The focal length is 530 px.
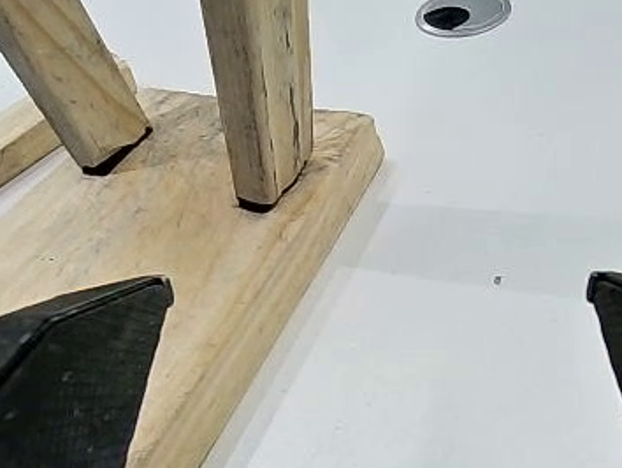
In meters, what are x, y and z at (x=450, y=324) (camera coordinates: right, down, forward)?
(0.050, 0.033, 0.187)

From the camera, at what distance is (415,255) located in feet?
0.697

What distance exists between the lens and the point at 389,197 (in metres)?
0.238

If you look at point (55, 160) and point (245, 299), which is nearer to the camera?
point (245, 299)

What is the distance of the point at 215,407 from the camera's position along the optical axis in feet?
0.595

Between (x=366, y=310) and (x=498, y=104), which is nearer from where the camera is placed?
(x=366, y=310)

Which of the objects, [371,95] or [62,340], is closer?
[62,340]

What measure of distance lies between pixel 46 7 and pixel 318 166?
12.1 cm

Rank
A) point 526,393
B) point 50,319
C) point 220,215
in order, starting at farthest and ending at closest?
1. point 220,215
2. point 526,393
3. point 50,319

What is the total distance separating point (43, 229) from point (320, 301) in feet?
0.414

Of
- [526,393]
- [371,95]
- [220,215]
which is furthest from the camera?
[371,95]

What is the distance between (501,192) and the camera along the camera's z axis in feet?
0.728

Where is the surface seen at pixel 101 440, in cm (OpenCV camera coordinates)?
(-3.0, 3.0, 8.2)

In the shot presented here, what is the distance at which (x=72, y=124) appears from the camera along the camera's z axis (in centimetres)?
25.1

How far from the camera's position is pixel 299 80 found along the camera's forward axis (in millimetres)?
200

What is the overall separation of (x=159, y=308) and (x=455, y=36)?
0.895 ft

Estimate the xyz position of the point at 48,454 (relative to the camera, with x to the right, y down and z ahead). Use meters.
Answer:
(-0.032, 0.028, 0.071)

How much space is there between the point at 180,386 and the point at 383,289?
8.1cm

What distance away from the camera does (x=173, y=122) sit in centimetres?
27.9

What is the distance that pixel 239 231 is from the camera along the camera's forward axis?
8.37 inches

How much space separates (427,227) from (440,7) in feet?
0.612

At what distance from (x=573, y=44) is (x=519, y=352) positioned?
191 mm

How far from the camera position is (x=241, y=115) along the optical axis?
194 millimetres
